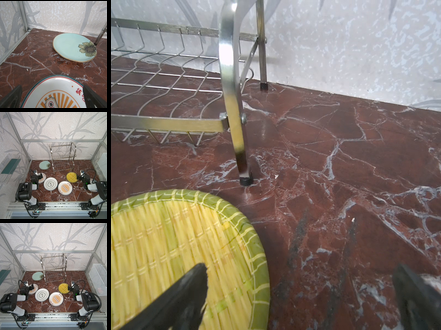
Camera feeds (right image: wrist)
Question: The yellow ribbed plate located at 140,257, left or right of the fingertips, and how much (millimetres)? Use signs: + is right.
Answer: -130

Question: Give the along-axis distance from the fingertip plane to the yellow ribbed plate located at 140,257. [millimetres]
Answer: 47

